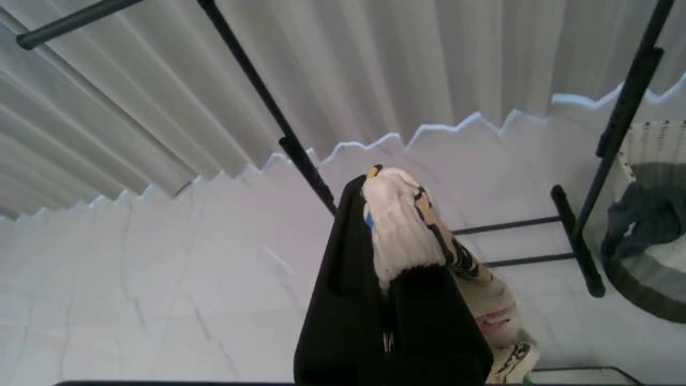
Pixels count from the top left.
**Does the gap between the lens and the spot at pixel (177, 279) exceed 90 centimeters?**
yes

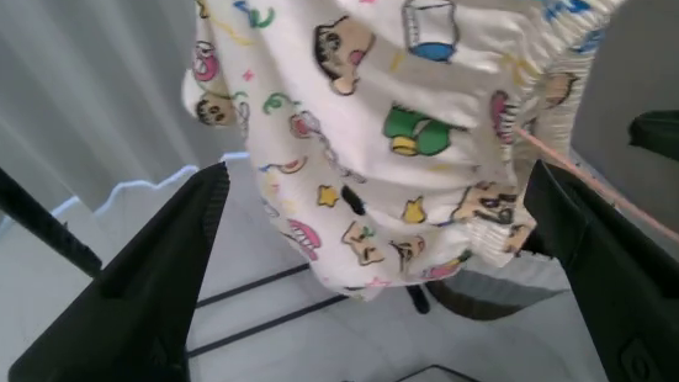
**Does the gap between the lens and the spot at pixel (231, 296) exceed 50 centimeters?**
yes

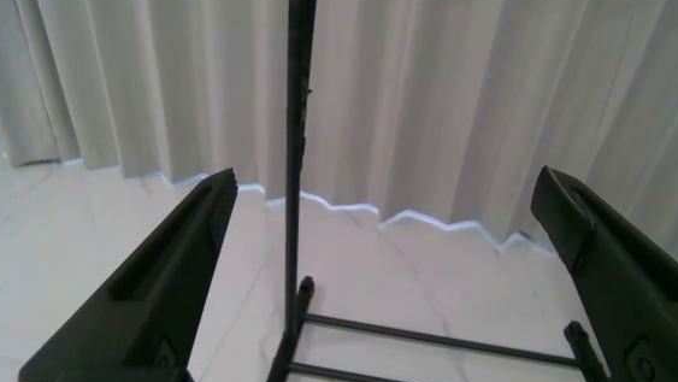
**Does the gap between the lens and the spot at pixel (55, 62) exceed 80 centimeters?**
yes

